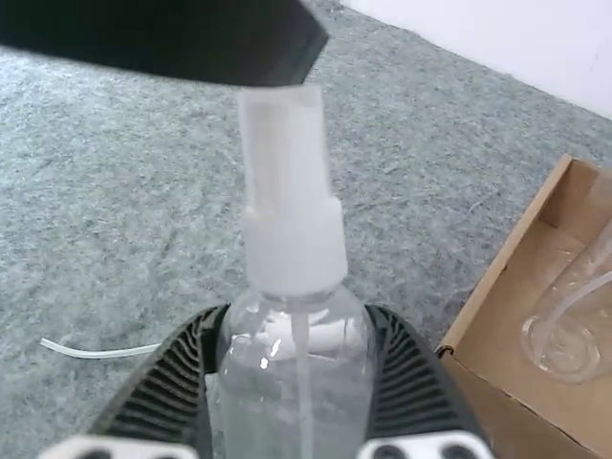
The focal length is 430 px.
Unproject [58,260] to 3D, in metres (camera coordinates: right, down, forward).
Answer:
(-0.153, 0.018, 0.259)

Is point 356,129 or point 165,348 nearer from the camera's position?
point 165,348

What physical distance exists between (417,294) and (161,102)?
257mm

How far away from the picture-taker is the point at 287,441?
0.121 m

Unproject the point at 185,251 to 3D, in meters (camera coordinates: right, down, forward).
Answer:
(-0.080, 0.013, 0.268)

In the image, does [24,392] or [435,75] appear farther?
[435,75]

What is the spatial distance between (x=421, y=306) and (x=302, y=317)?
0.177 m

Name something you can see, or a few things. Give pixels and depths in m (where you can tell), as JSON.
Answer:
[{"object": "thin white tube", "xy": [98, 354], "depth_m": 0.222}, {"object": "clear bottle", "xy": [288, 383]}]

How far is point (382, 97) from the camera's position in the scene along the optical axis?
0.418 m

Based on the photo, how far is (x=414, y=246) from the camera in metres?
0.305

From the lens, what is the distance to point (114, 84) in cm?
36.9

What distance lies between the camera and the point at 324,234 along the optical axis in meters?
0.107

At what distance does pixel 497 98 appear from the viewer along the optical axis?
16.64 inches

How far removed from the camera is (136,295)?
24.5cm

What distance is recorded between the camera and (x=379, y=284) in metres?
0.283

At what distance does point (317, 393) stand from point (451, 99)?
1.225 feet

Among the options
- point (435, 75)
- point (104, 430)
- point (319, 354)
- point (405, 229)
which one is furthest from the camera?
point (435, 75)

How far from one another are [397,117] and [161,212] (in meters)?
0.232
